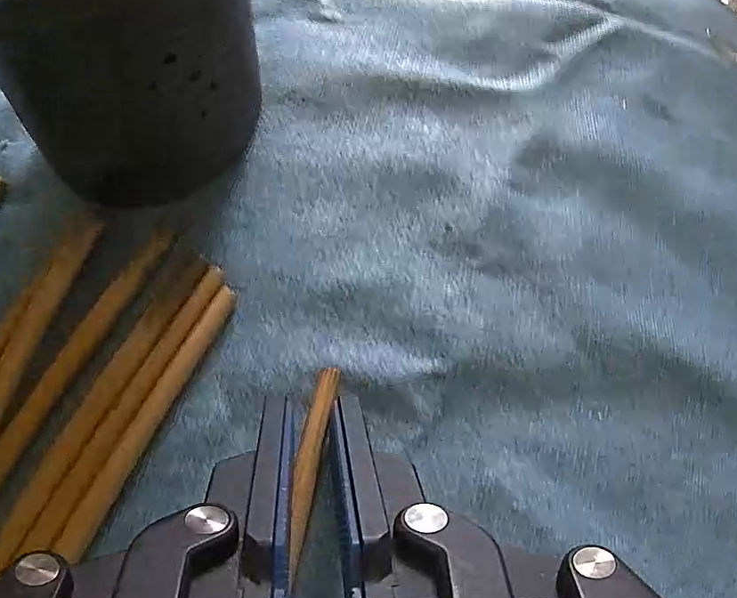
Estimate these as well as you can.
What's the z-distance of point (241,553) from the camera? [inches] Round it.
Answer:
3 inches.
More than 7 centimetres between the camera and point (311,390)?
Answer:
Yes.
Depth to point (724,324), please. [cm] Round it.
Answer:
15 centimetres.
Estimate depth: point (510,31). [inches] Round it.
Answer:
8 inches.
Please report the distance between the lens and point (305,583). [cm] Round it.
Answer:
11 centimetres.
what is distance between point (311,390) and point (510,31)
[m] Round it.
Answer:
0.16 metres.
